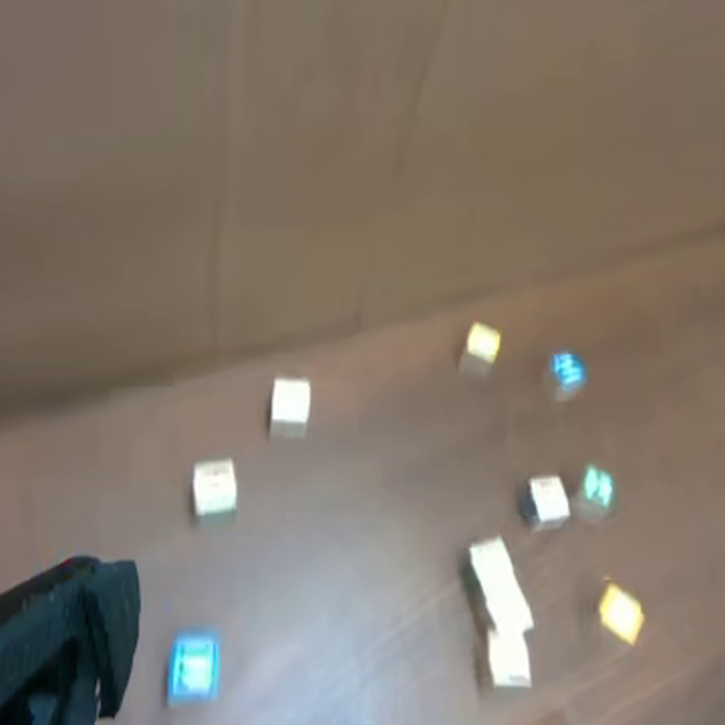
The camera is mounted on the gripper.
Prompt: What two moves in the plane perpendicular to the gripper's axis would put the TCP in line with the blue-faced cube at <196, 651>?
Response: 15.8 centimeters to the left, 29.2 centimeters down

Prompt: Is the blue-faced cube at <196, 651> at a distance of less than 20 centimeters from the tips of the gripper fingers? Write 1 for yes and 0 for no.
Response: 0

